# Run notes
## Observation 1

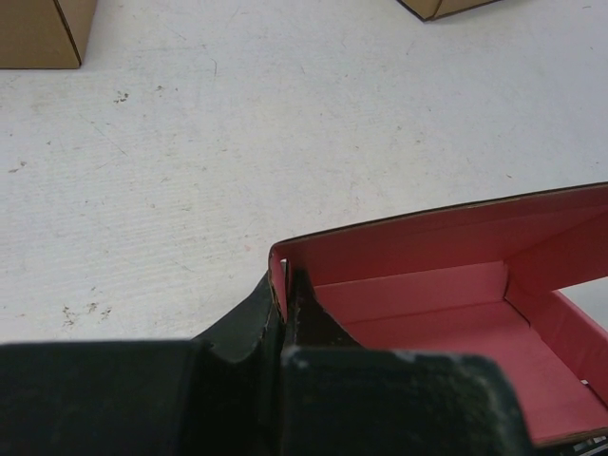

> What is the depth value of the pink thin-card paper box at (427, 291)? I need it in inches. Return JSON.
{"value_in": 8.0}
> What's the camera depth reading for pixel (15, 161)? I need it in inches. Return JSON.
{"value_in": 8.6}
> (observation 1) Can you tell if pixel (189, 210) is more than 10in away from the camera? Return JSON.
{"value": false}
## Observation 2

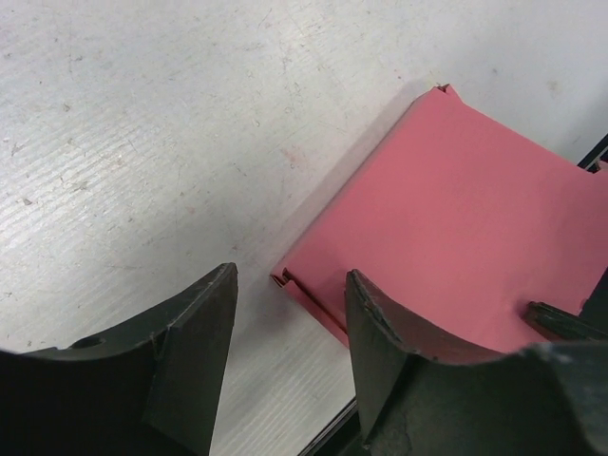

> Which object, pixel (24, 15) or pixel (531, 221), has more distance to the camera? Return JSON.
{"value": "pixel (531, 221)"}
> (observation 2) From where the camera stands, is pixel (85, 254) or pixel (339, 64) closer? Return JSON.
{"value": "pixel (85, 254)"}
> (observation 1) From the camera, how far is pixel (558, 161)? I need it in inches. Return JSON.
{"value_in": 11.3}
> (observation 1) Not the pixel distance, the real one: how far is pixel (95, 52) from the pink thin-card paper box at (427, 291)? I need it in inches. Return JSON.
{"value_in": 11.1}
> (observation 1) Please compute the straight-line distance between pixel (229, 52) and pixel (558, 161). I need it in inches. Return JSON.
{"value_in": 10.7}
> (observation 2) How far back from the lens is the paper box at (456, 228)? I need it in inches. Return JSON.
{"value_in": 6.9}
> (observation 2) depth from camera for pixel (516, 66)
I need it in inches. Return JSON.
{"value_in": 9.2}
